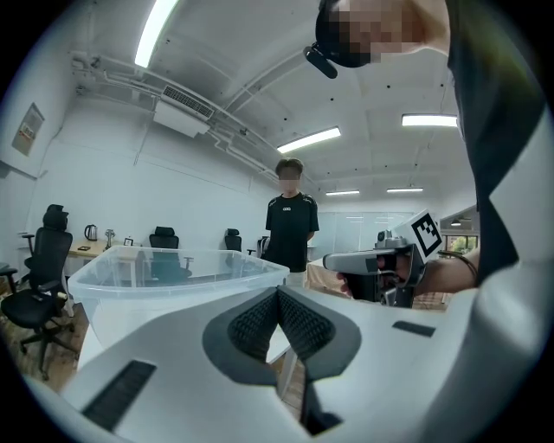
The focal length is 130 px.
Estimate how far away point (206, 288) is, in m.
0.256
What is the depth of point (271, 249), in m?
1.167
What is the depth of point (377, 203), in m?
4.528
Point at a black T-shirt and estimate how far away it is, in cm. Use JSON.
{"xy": [291, 217], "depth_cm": 109.2}
